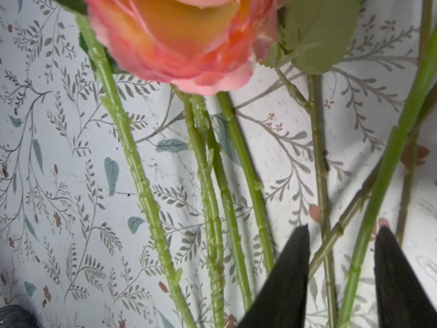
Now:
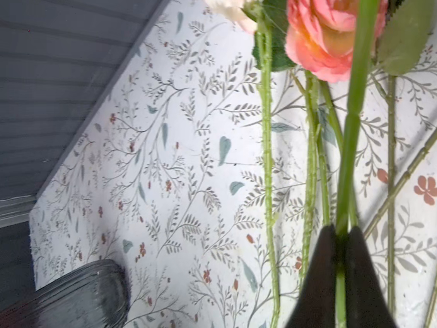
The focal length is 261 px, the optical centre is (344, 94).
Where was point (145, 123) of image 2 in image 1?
[13, 140]
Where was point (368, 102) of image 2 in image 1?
[286, 108]
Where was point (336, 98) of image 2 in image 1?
[239, 104]
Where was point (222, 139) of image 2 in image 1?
[107, 162]
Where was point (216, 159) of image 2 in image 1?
[105, 187]
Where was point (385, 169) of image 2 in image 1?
[317, 207]
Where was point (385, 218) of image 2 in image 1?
[321, 273]
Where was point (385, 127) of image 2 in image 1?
[311, 147]
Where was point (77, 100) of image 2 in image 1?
out of view
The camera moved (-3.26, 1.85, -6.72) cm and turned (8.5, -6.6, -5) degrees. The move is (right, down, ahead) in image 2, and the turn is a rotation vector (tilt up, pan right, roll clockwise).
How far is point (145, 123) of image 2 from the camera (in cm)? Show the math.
Match in image 1: (13, 140)
Lens distortion: small
Without the rotation = (13, 140) rotated by (-8.5, 6.6, 5) degrees = (70, 147)
Shift in x = 70 − 145 = -75 px
Pixels from centre = 70 − 344 = -274 px
Depth = (focal length × move right − pixels from centre × move ahead) ÷ shift = (261 × (-3.26) − (-274) × (-6.72)) ÷ (-75) = (-850.86 − 1841.28) ÷ (-75) = -2692.14 ÷ (-75) = 35.9 cm
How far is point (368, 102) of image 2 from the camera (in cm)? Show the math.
Match in image 1: (286, 108)
Lens distortion: small
Without the rotation = (286, 108) rotated by (-8.5, 6.6, 5) degrees = (313, 143)
Shift in x = 313 − 368 = -55 px
Pixels from centre = 313 − 344 = -31 px
Depth = (focal length × move right − pixels from centre × move ahead) ÷ shift = (261 × (-3.26) − (-31) × (-6.72)) ÷ (-55) = (-850.86 − 208.32) ÷ (-55) = -1059.18 ÷ (-55) = 19.3 cm
